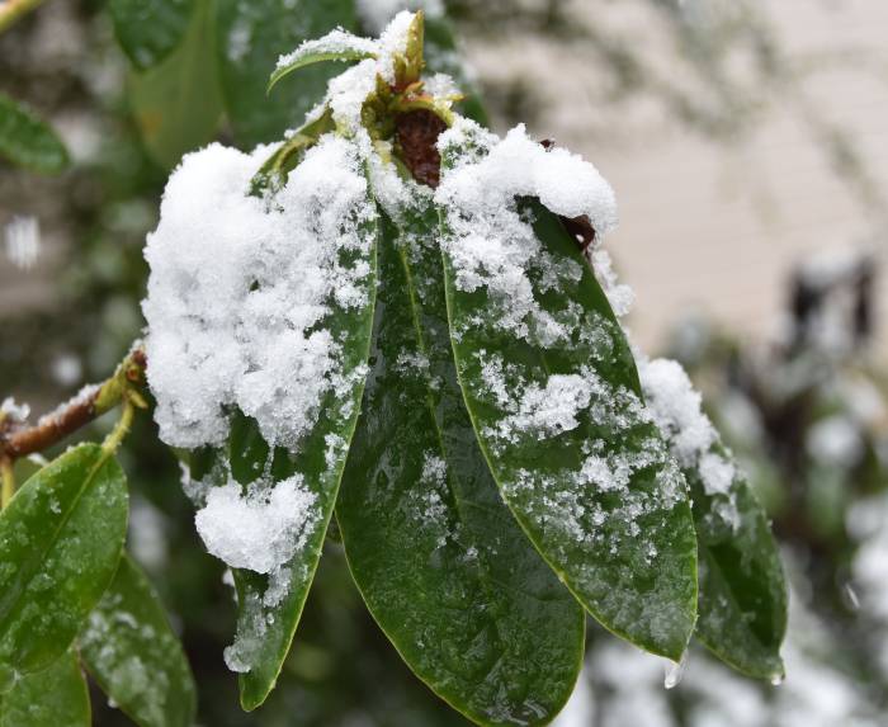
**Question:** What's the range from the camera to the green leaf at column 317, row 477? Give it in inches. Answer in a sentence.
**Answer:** The range from the camera to the green leaf at column 317, row 477 is 12.0 inches.

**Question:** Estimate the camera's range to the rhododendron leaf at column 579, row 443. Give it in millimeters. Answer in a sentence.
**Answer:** The distance from the camera to the rhododendron leaf at column 579, row 443 is 309 millimeters.

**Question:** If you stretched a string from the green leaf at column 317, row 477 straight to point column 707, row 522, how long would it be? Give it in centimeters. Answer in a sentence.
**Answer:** The segment joining the green leaf at column 317, row 477 and point column 707, row 522 has a length of 10.2 centimeters.

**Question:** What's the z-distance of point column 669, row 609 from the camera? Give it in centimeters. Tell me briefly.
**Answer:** The depth of point column 669, row 609 is 30.2 centimeters.

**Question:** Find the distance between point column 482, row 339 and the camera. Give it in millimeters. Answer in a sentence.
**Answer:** The camera sees point column 482, row 339 at a depth of 308 millimeters.

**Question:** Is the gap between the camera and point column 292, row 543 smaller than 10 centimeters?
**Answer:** no

